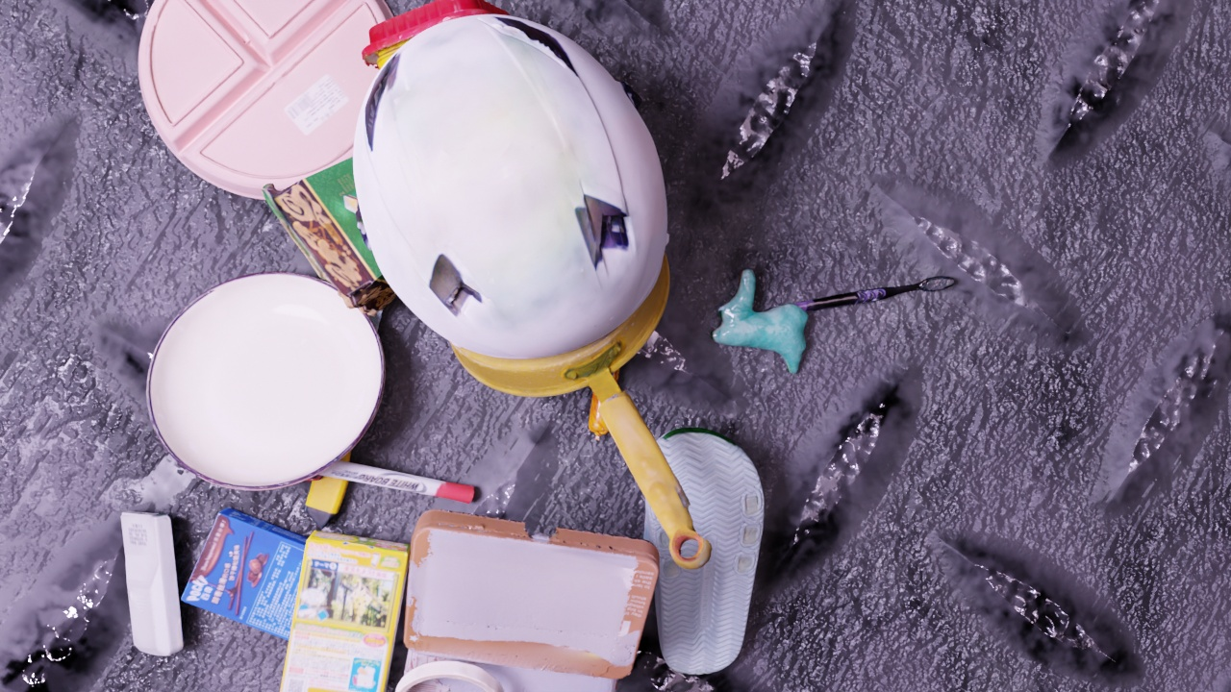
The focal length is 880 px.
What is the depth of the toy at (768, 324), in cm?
81.7
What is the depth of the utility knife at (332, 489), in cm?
78.8
